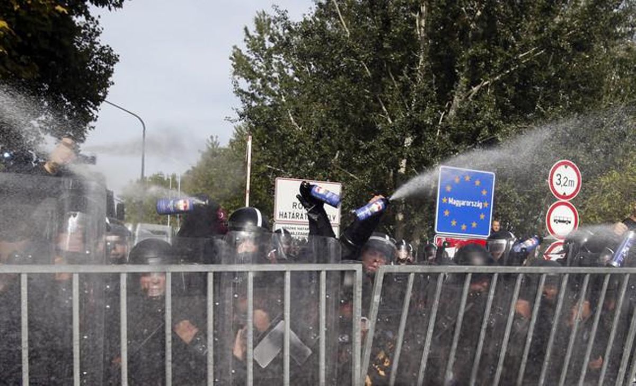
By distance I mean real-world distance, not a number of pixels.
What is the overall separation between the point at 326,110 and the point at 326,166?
1536 millimetres

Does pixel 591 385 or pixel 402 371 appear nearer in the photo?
pixel 402 371

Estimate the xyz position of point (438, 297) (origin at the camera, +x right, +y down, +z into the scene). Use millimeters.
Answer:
(661, 573, 4621)

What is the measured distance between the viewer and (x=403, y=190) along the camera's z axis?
35.6 feet

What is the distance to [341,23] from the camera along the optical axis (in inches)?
910

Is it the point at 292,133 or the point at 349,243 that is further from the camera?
the point at 292,133

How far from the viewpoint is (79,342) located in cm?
370

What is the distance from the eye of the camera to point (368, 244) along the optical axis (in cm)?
559

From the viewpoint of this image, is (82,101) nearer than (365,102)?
Yes

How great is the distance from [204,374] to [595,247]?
15.1ft

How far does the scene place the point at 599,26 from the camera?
20.9 meters

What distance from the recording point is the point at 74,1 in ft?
47.2

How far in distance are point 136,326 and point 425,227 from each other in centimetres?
1866

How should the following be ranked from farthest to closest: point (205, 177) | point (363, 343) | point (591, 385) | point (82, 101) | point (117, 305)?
point (205, 177)
point (82, 101)
point (591, 385)
point (363, 343)
point (117, 305)

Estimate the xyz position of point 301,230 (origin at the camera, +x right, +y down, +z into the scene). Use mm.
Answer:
(-244, 546, 12266)

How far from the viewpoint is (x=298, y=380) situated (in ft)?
14.0

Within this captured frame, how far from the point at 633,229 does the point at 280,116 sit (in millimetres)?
18936

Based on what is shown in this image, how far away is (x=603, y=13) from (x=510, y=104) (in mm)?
3153

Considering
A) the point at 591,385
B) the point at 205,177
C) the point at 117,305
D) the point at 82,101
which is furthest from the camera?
the point at 205,177

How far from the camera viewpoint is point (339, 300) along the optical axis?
4387mm

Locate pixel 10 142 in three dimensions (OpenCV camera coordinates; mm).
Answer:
(-3176, -523, 8664)

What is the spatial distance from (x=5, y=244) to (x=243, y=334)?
1190 millimetres

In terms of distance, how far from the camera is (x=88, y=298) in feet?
12.2
